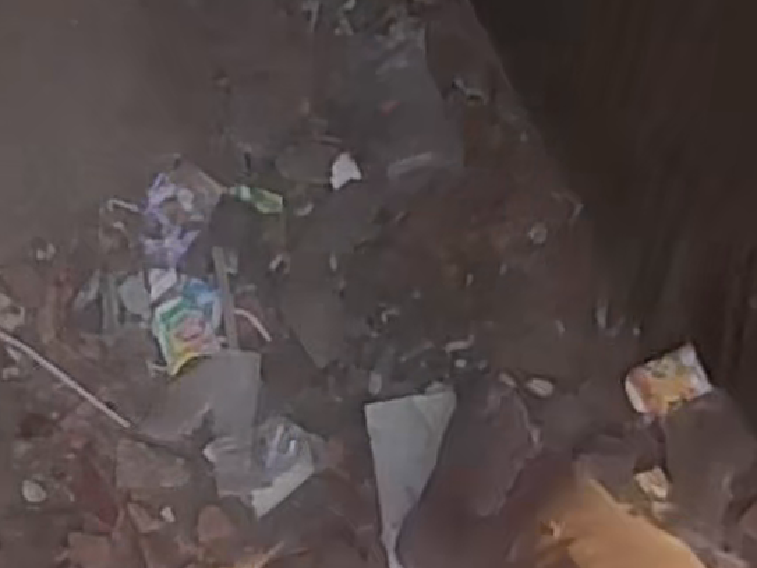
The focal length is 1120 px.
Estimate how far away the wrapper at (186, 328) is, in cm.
149.8
